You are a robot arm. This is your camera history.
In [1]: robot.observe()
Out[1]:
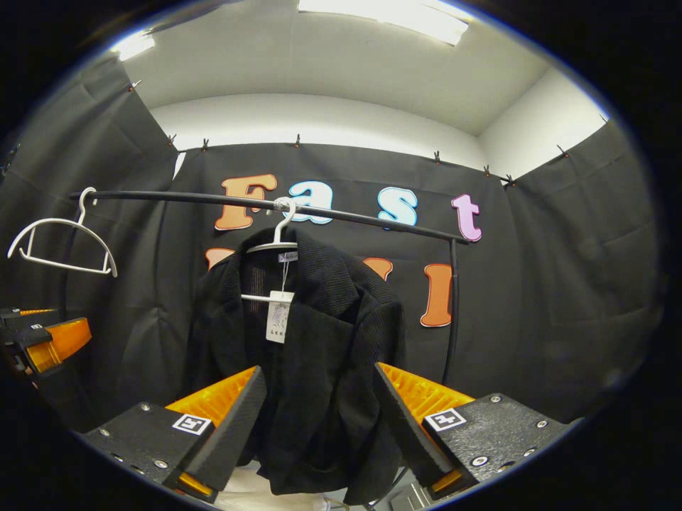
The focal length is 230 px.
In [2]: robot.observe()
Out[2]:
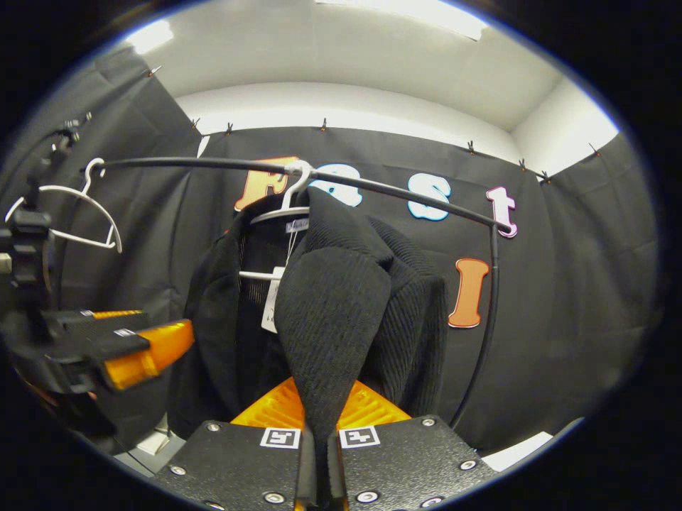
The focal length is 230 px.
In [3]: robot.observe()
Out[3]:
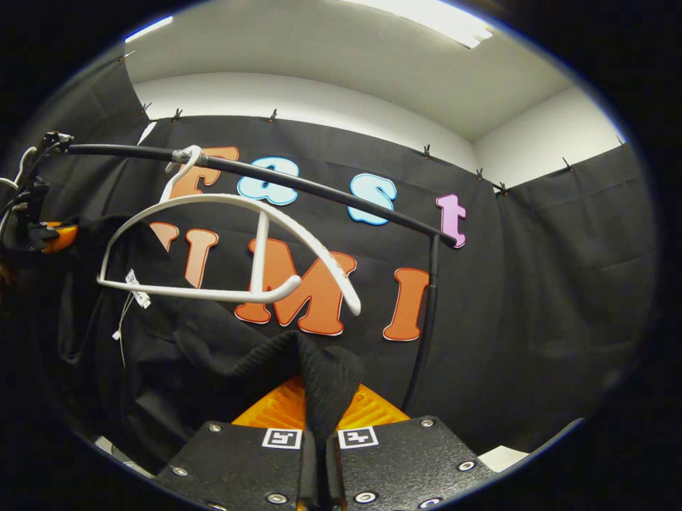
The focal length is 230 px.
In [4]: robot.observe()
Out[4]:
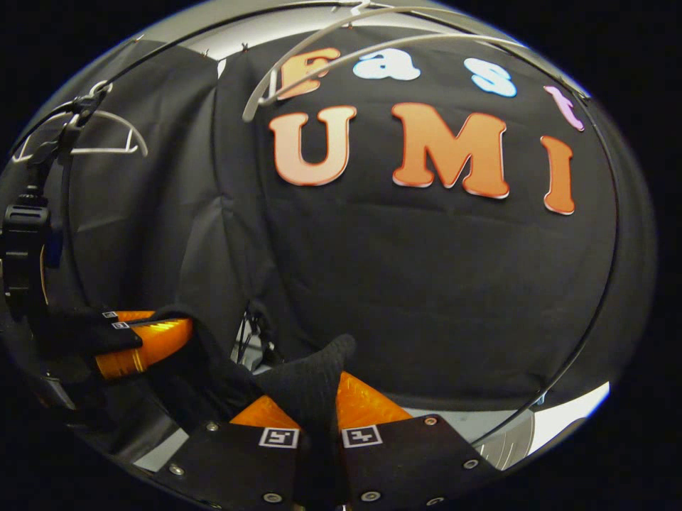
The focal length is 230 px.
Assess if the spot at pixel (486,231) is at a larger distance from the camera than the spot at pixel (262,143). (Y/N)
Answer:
N
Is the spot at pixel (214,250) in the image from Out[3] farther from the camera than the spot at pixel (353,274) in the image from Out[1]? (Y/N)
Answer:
Y
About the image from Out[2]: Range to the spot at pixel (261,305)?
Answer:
29.4 centimetres
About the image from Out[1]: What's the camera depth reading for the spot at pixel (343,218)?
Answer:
44.1 centimetres
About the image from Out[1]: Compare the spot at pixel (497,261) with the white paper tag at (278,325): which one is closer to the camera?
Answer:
The white paper tag at (278,325)
